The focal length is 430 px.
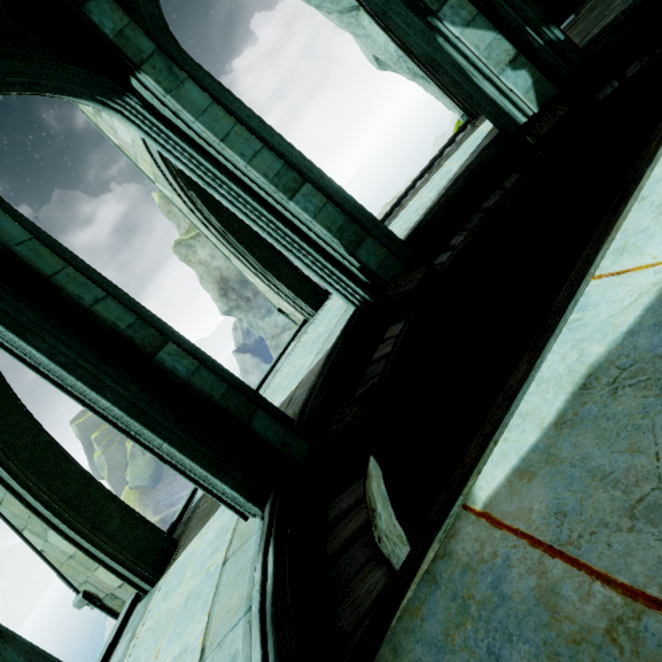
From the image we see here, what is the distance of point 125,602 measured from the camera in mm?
6401

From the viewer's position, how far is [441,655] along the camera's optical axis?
191 centimetres

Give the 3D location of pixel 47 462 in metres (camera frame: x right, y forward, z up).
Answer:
(-3.85, 5.50, -1.78)

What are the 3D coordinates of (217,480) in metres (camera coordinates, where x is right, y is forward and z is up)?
(-1.15, 4.20, -1.48)

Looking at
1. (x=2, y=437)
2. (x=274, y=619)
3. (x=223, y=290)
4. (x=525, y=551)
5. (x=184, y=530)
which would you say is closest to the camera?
(x=525, y=551)

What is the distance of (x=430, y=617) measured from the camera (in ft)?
6.84

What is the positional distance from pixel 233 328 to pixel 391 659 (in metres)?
72.0

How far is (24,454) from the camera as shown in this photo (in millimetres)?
5278

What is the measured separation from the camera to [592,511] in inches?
71.8

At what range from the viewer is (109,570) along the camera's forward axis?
5.80 meters

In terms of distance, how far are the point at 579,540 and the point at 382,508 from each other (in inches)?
82.2

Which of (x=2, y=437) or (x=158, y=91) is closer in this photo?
(x=2, y=437)

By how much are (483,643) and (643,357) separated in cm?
145

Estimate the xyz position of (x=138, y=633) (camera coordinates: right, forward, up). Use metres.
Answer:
(-2.39, 5.13, -3.71)

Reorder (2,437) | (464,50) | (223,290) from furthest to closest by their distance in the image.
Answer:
(223,290), (464,50), (2,437)

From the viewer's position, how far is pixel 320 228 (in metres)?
6.24

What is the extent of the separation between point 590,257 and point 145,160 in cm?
764

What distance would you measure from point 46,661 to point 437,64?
748 cm

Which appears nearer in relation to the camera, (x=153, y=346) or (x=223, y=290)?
(x=153, y=346)

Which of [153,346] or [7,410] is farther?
[7,410]

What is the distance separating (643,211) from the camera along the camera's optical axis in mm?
2858

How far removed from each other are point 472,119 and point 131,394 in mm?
9311

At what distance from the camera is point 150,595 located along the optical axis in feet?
18.9
